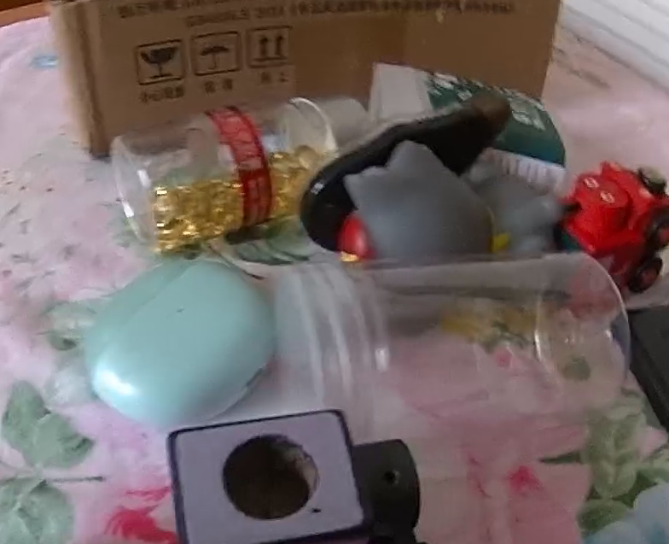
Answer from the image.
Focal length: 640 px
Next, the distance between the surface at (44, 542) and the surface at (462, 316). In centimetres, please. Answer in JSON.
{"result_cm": 11.9}
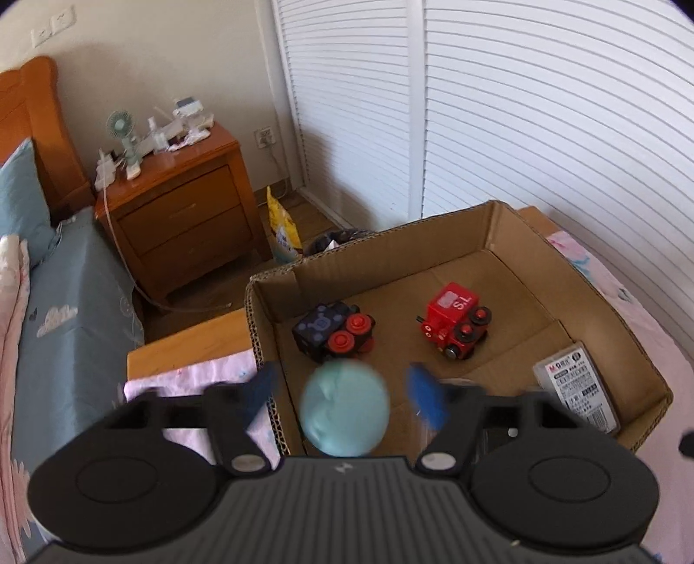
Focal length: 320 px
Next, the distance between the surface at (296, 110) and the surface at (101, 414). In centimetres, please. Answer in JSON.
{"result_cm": 121.7}
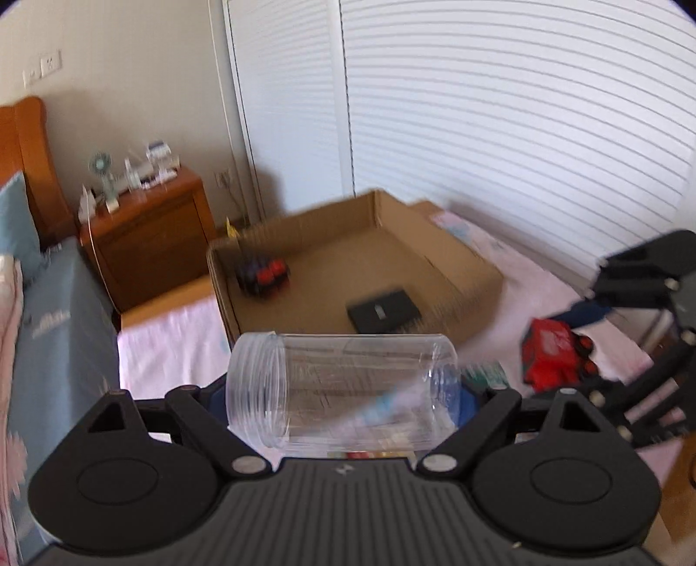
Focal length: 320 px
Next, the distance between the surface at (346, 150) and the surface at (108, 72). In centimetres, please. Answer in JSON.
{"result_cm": 104.9}
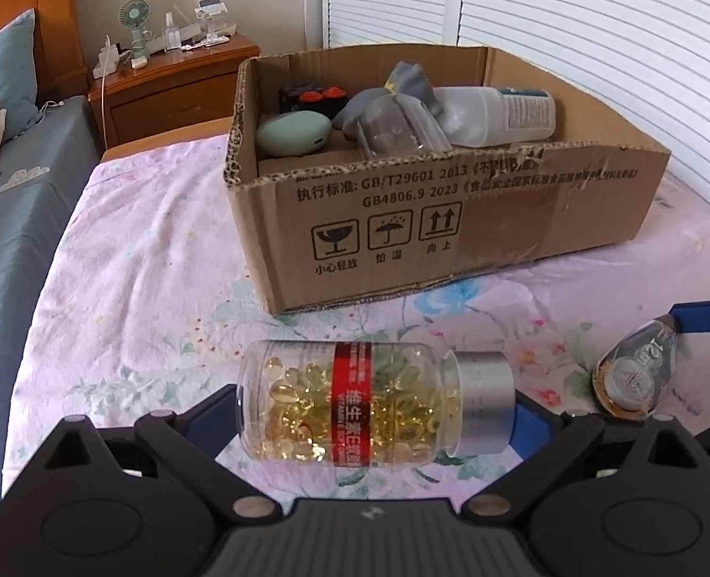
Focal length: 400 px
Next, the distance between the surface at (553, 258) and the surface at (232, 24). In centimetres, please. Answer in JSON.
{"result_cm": 128.9}
